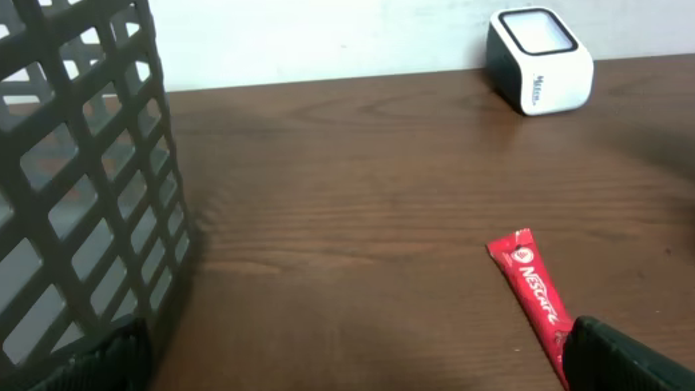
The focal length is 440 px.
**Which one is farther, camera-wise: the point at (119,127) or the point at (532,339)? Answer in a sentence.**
The point at (532,339) lies farther out.

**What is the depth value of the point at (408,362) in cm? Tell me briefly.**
Roughly 26.3 cm.

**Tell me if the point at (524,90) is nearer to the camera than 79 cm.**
Yes.

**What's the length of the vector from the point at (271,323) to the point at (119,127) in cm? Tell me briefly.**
Close to 15.8 cm.

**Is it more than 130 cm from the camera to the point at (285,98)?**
No.

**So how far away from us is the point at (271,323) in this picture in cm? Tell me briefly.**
Approximately 28.9 cm.

